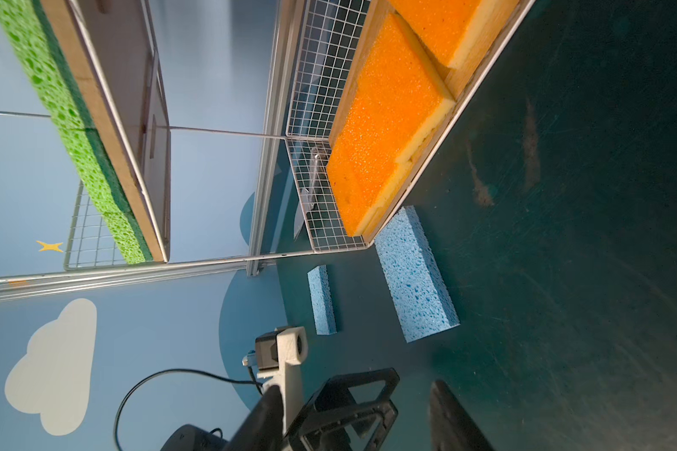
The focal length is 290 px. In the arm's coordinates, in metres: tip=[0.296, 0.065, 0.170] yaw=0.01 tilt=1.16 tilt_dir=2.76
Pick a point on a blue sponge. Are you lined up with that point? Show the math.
Blue sponge: at (426, 310)
Spot straight below the gripper: (602, 310)
Offset right in the image: about -0.135 m
Offset up in the image: about -0.044 m
Image right, in the arm's axes = (cos(yaw), sin(yaw)) = (cos(0.01), sin(0.01)) = (1.000, 0.010)
Image up, in the arm's axes = (-sin(yaw), cos(yaw)) = (-0.010, 1.000)
Move = offset right * image right + offset up * image up = -0.135 * (1.000, 0.010) + (-0.044) * (-0.010, 1.000) = (-0.135, -0.045) m
Target = tip + move = (0.296, 0.065) + (-0.135, -0.045) = (0.161, 0.020) m
Distance to move = sqrt((-0.135)^2 + (-0.045)^2) = 0.142 m
Lined up (within 0.02 m)? 0.142 >= 0.02, so no
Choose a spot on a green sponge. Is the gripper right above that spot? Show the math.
Green sponge: at (21, 16)
Spot straight below the gripper: (602, 310)
Offset right in the image: about -0.105 m
Offset up in the image: about 0.134 m
Image right, in the arm's axes = (cos(yaw), sin(yaw)) = (cos(0.01), sin(0.01)) = (1.000, 0.010)
Image up, in the arm's axes = (-sin(yaw), cos(yaw)) = (-0.010, 1.000)
Move = offset right * image right + offset up * image up = -0.105 * (1.000, 0.010) + 0.134 * (-0.010, 1.000) = (-0.106, 0.133) m
Target = tip + move = (0.296, 0.065) + (-0.106, 0.133) = (0.190, 0.198) m
Distance to move = sqrt((-0.106)^2 + 0.133^2) = 0.170 m
Lined up (within 0.02 m)? 0.170 >= 0.02, so no
